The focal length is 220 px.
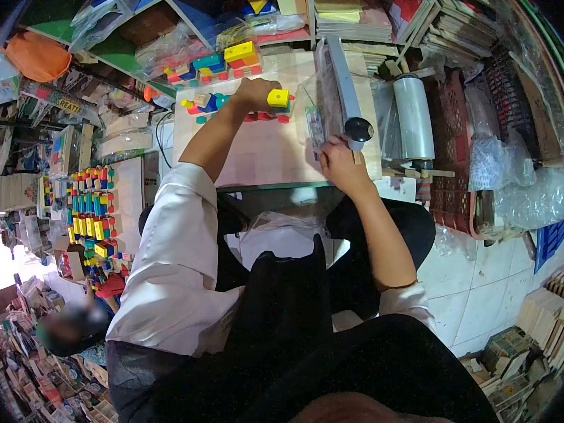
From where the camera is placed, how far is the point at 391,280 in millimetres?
331

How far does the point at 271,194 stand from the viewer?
2.927ft

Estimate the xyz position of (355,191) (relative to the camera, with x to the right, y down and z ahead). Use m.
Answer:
(0.126, -0.035, 0.357)

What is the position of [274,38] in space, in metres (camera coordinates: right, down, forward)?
(-0.018, -0.493, 0.474)

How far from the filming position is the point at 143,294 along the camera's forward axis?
14.1cm

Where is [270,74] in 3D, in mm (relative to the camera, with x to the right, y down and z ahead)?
(-30, -390, 529)

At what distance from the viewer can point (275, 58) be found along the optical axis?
53.7cm

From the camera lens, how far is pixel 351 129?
1.062ft

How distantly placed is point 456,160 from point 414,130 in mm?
218

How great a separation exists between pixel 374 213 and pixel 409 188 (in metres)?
0.60

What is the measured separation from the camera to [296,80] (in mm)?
540

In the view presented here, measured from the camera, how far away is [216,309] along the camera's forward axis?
0.19m

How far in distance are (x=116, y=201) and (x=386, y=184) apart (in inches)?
46.05

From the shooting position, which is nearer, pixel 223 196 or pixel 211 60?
pixel 211 60

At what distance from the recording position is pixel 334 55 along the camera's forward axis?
1.220 ft

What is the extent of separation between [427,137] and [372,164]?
255 mm

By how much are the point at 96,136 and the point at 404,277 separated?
1509mm

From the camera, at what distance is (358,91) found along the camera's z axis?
0.50 metres

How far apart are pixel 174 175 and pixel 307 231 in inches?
26.41

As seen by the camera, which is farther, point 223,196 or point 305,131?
point 223,196
